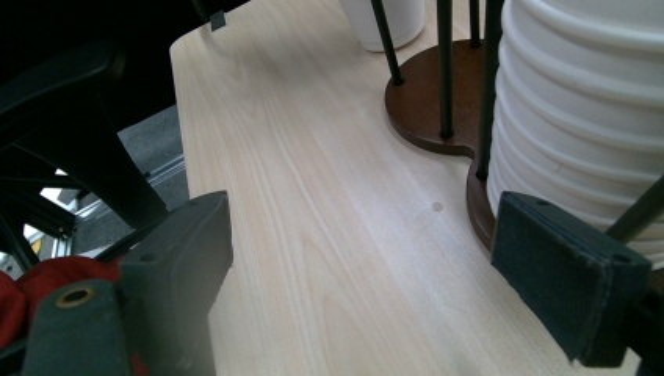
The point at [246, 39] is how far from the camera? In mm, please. 399
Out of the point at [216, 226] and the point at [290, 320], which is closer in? point at [216, 226]
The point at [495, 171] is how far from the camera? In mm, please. 159
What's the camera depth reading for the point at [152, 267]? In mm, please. 63
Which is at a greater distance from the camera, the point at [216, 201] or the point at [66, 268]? point at [66, 268]
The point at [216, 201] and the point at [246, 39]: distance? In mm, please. 360
